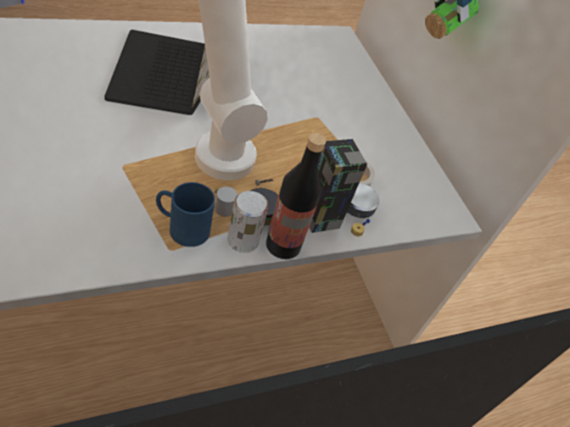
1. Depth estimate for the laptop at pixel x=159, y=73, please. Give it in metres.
Around 1.43 m
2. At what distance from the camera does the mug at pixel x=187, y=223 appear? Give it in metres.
Around 1.05 m
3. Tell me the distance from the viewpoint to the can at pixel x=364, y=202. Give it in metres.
Around 1.23 m
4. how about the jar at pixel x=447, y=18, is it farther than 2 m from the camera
Nope
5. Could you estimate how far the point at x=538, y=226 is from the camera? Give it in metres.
Around 2.36 m
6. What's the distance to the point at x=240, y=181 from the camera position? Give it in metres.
Around 1.25 m
